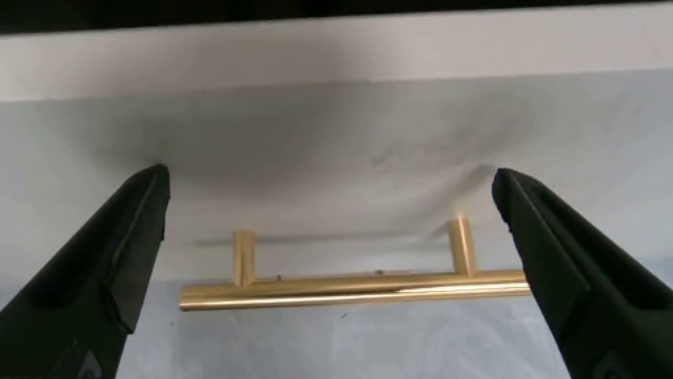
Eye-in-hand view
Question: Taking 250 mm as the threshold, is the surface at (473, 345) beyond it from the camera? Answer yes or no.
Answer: yes

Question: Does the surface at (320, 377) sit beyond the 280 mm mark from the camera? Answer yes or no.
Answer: yes

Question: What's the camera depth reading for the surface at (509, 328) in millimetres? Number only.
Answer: 614

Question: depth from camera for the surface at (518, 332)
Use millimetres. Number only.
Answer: 612

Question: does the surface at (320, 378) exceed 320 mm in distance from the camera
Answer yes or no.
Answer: yes

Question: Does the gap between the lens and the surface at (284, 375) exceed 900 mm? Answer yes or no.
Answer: no

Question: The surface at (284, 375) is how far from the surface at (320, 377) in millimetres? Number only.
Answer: 64

